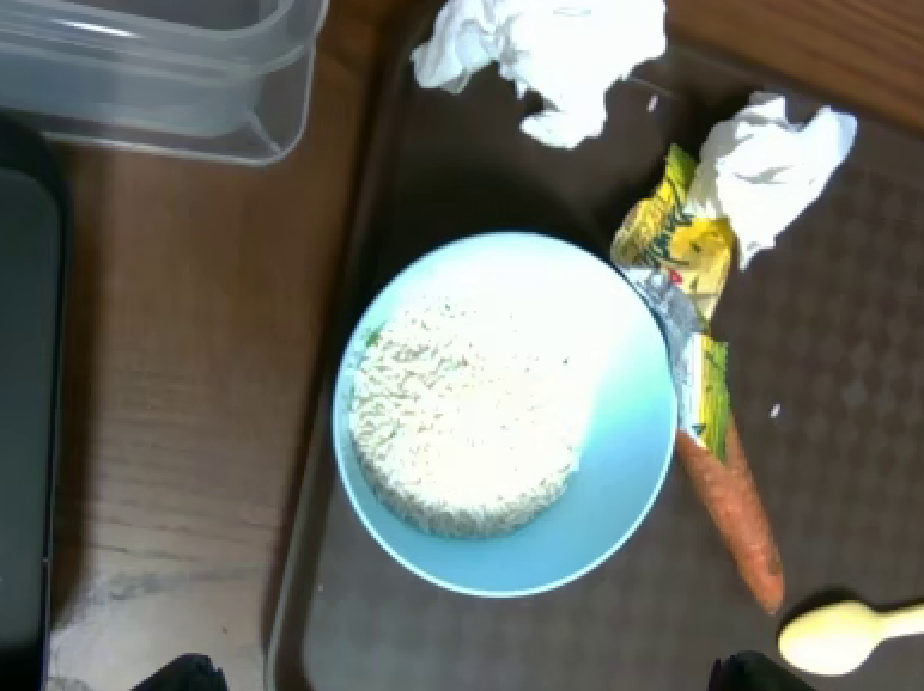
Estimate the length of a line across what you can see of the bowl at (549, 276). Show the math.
Real span ≈ 12.0 cm
Opposite edges: (505, 233), (505, 596)
Span in pixels = 596 - 233 = 363 px
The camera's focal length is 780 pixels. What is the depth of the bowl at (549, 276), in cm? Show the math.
Distance from the camera = focal length × real span / span in pixels = 780 × 12.0 / 363 = 25.8 cm
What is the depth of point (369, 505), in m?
0.258
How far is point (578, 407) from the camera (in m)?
0.299
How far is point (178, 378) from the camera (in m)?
0.268
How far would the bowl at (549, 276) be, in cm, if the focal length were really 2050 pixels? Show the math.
Distance from the camera = focal length × real span / span in pixels = 2050 × 12.0 / 363 = 67.8 cm
